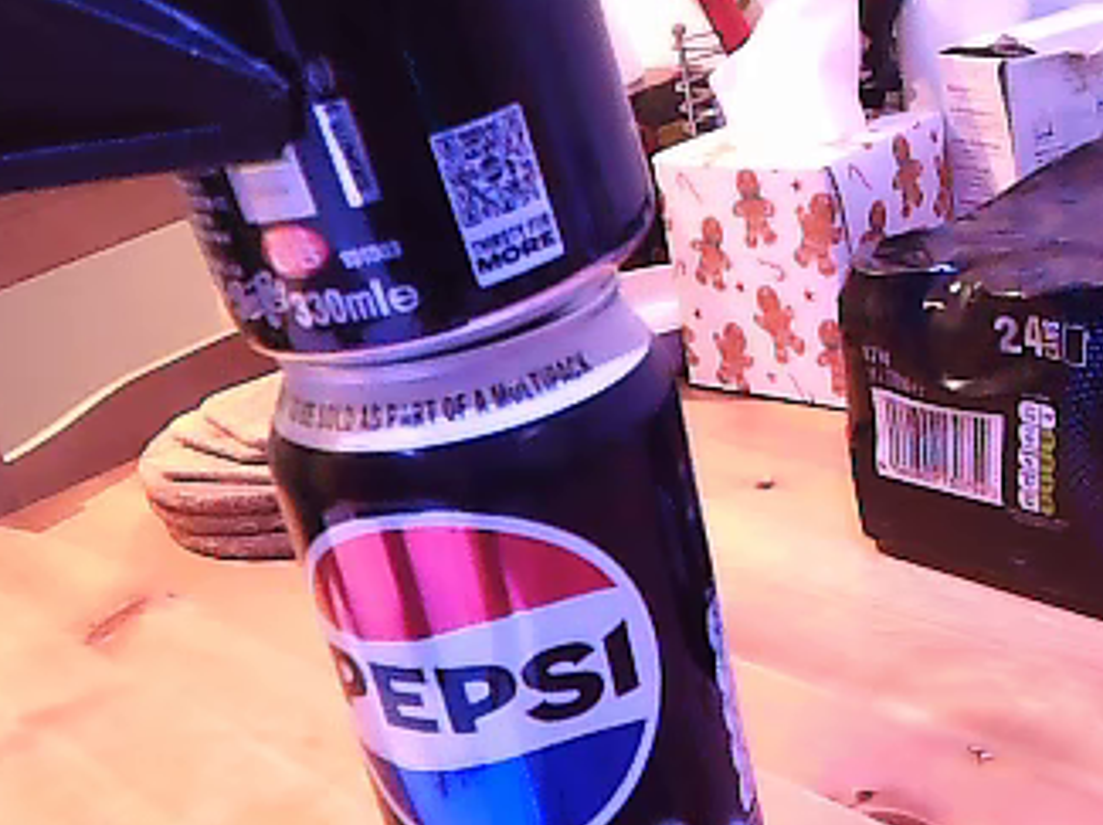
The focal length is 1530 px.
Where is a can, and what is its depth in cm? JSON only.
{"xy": [493, 507], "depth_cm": 21.6}
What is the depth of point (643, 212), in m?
0.23
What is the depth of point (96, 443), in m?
0.91
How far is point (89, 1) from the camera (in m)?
0.19
